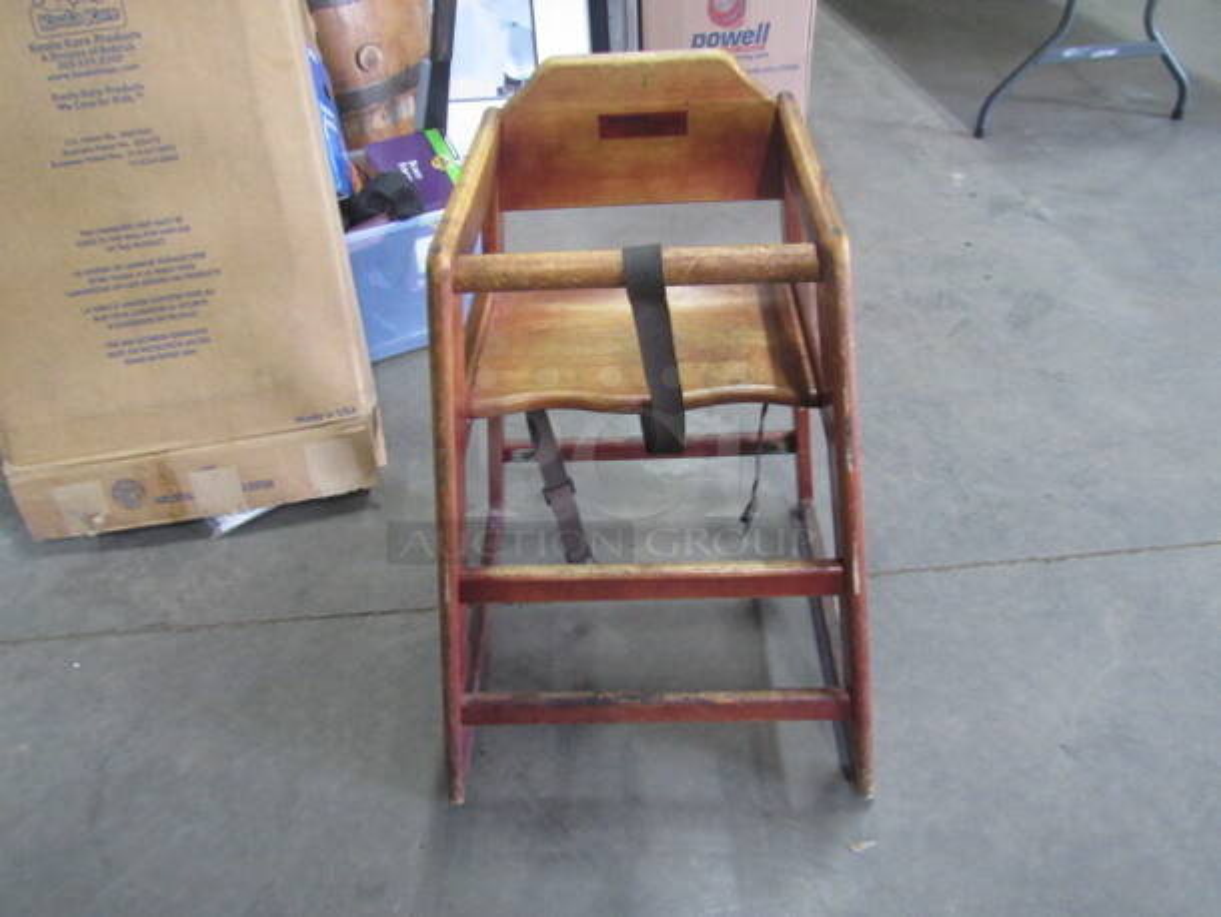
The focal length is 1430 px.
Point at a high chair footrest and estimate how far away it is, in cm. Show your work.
Position in the image: (655, 705)
Endpoints: (463, 709), (847, 705)
Apparent size = √((847 - 463)² + (709 - 705)²) = 384 px
Real size ≈ 44.5 cm
Depth = focal length · real size / apparent size = 1430 · 44.5 / 384 = 165.7 cm
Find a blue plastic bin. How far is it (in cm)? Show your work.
Position in the image: (393, 283)
Endpoints: (389, 355), (397, 223)
Apparent size = √((397 - 389)² + (355 - 223)²) = 132 px
Real size ≈ 22.9 cm
Depth = focal length · real size / apparent size = 1430 · 22.9 / 132 = 248.1 cm
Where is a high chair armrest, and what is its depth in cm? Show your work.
Position in the image: (613, 269)
Endpoints: (453, 273), (817, 261)
Apparent size = √((817 - 453)² + (273 - 261)²) = 364 px
Real size ≈ 37.4 cm
Depth = focal length · real size / apparent size = 1430 · 37.4 / 364 = 146.9 cm
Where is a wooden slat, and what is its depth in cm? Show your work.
Position in the image: (647, 581)
Endpoints: (459, 585), (843, 577)
Apparent size = √((843 - 459)² + (585 - 577)²) = 384 px
Real size ≈ 43.2 cm
Depth = focal length · real size / apparent size = 1430 · 43.2 / 384 = 160.9 cm
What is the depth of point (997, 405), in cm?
234.1
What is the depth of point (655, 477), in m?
2.236
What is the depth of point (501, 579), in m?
1.610
